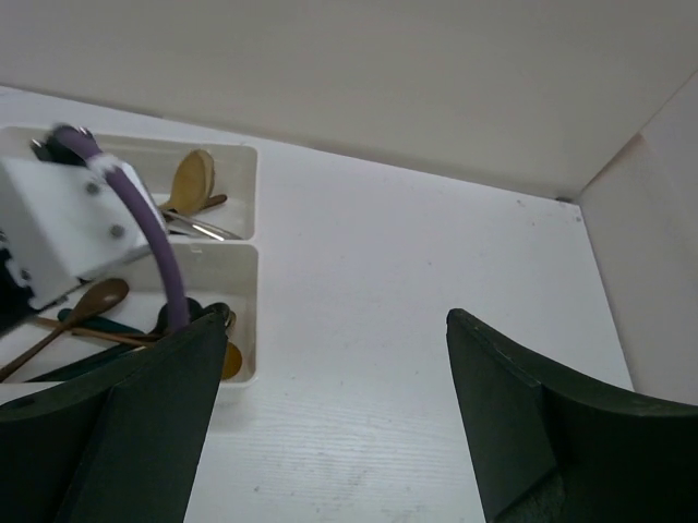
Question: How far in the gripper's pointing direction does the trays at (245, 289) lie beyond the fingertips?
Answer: 20.2 centimetres

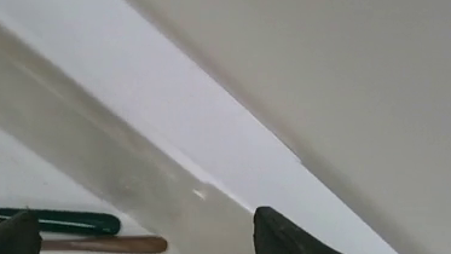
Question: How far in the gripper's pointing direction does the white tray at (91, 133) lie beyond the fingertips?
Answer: 9.4 centimetres

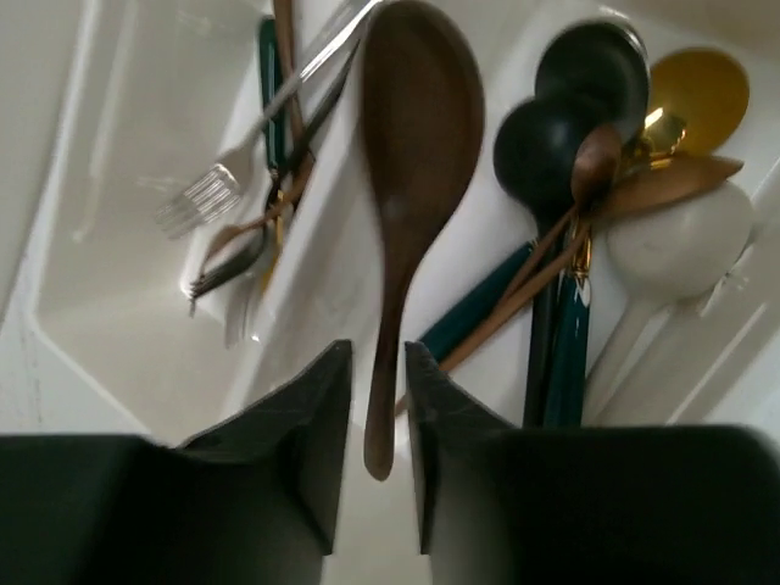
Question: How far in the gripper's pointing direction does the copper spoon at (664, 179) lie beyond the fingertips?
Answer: 5.0 centimetres

